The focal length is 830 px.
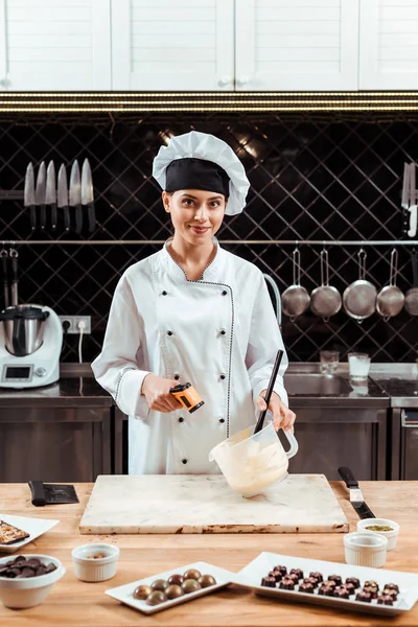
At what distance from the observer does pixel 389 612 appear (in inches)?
50.4

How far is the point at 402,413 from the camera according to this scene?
121 inches

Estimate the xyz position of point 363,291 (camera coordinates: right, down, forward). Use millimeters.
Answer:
(663, -97, 3561)

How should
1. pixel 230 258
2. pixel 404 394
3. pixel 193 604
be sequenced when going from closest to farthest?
pixel 193 604, pixel 230 258, pixel 404 394

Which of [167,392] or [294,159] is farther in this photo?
[294,159]

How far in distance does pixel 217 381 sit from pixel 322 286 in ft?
4.81

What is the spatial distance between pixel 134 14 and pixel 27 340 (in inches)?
52.9

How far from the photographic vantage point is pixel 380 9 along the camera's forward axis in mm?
3188

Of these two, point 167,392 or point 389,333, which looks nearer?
point 167,392

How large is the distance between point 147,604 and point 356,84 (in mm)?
2397

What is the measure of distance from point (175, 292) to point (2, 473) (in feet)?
4.33

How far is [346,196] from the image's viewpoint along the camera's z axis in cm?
362

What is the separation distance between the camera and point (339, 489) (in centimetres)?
197

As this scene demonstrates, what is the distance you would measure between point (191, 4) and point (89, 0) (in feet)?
1.29

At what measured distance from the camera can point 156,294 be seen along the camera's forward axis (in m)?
2.25

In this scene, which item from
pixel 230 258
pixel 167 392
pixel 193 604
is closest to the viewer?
pixel 193 604

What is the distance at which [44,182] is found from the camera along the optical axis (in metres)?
3.54

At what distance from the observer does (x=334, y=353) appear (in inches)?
140

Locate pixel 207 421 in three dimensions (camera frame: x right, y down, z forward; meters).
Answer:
(0.00, 0.29, 2.22)

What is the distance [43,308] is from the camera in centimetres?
340

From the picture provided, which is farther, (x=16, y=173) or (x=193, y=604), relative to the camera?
(x=16, y=173)

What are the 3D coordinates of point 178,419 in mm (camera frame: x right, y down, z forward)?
(-82, 283, 2209)

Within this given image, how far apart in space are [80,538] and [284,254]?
7.21 ft
